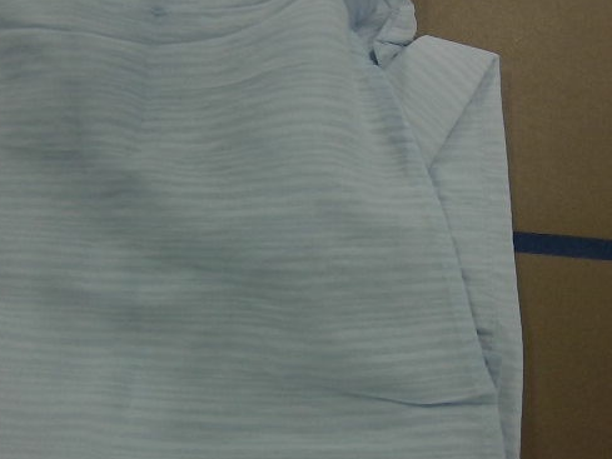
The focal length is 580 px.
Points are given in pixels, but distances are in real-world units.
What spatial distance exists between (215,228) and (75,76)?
107 mm

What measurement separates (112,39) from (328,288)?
0.546 ft

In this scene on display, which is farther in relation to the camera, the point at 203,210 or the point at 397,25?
the point at 397,25

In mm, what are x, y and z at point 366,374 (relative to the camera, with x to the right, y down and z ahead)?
(26, 63, 253)

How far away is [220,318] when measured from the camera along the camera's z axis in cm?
25.9

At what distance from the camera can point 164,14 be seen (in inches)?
11.62

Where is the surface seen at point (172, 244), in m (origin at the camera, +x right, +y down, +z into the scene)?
(-0.061, 0.007, 0.265)

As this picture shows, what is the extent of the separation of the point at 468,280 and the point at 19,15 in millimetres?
259

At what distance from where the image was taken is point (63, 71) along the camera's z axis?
0.942 ft

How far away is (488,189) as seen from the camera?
26.7cm

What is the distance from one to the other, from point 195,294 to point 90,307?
0.158 ft

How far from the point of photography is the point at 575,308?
25.8cm

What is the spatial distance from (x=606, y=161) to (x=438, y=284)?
100mm

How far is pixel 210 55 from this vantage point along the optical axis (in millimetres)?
289

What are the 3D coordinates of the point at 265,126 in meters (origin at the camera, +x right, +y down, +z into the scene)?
(-0.019, -0.049, 0.278)

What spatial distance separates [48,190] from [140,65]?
0.250 ft

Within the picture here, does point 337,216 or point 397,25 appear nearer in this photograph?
point 337,216

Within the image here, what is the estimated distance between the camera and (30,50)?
290mm

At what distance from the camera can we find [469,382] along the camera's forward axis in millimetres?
249

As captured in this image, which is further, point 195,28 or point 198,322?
point 195,28

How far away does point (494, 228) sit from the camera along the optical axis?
0.264m
